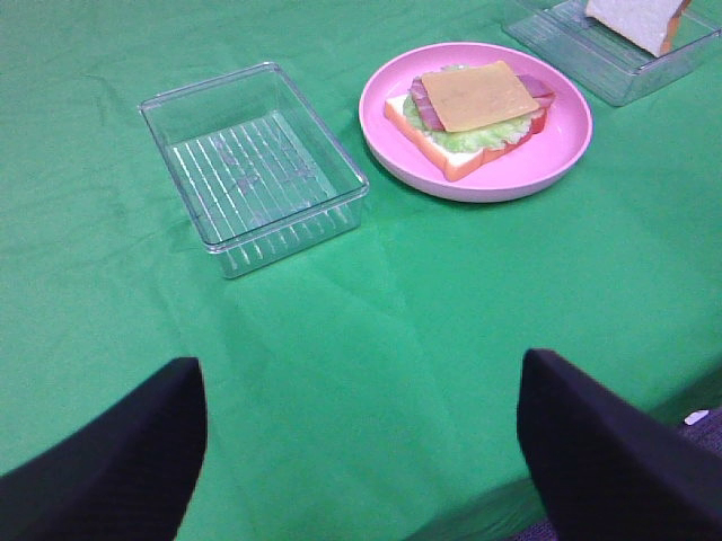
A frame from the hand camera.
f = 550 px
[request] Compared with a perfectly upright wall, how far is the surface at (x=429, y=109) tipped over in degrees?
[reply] 82
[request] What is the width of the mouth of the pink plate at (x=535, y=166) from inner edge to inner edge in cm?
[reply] 20.0
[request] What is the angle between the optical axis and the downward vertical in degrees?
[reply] 36
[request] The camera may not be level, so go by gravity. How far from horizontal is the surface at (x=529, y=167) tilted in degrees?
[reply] 4
